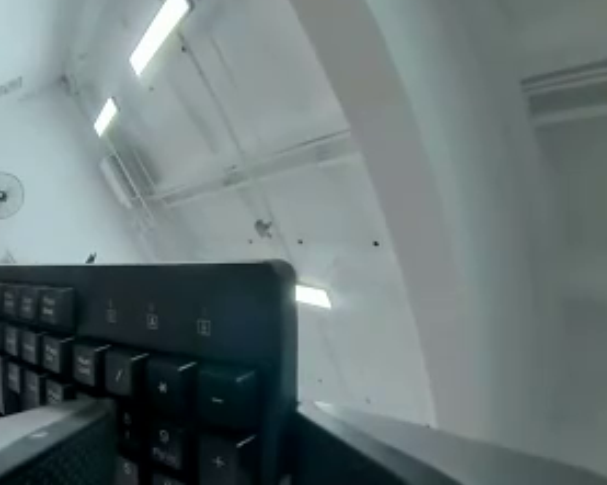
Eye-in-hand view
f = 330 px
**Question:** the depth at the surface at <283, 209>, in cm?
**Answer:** About 380 cm.

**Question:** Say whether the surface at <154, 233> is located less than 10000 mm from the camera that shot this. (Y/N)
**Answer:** Y.

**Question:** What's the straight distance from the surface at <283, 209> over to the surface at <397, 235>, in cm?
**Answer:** About 266 cm.

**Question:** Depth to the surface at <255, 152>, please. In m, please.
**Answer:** About 3.49 m.

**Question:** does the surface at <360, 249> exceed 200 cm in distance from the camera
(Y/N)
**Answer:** Y.

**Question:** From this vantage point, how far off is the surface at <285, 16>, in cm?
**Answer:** About 235 cm.

